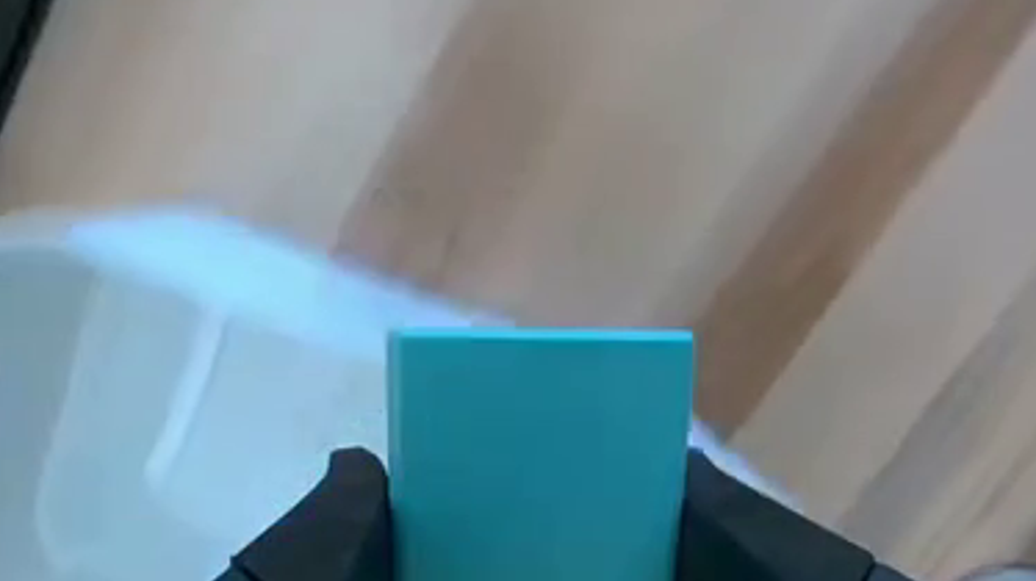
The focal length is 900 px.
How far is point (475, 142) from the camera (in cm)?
24.1
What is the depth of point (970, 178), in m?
0.24
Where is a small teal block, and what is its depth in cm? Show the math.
Location: (541, 413)
Edges: (391, 499), (680, 499)
Size in pixels = 680 - 391 = 289 px
Physical size ≈ 2.9 cm
Distance from the camera = focal length * physical size / size in pixels = 900 * 2.9 / 289 = 9.0 cm
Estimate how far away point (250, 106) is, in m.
0.24
